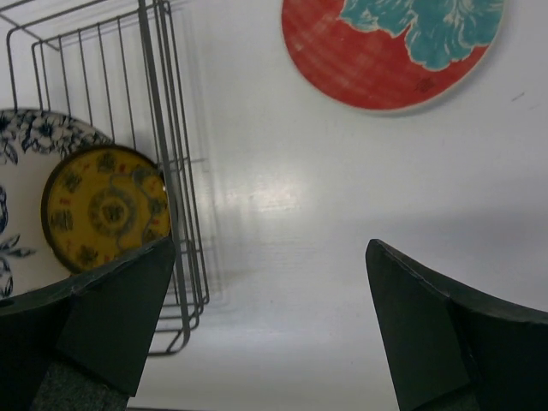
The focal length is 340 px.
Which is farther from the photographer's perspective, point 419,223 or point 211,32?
point 211,32

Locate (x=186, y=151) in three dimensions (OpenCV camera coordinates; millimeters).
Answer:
(-117, -64, 412)

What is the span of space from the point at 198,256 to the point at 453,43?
361 millimetres

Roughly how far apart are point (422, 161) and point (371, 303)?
0.162 metres

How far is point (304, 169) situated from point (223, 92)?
137 mm

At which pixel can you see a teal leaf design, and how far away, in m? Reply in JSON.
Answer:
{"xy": [435, 38], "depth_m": 0.332}

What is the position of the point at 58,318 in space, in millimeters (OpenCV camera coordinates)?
(-50, 26, 74)

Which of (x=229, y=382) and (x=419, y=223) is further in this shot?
(x=229, y=382)

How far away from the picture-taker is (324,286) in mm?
378

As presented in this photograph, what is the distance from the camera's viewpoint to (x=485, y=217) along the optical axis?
33.7cm

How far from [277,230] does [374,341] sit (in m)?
0.161

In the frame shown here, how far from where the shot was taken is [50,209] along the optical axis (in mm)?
304

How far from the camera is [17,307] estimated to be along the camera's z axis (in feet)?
0.234

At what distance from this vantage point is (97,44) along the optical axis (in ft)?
1.450

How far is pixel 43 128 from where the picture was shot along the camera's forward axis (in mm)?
325

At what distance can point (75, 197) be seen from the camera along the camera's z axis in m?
0.325

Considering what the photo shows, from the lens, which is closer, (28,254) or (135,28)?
(28,254)

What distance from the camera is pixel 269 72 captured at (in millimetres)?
388
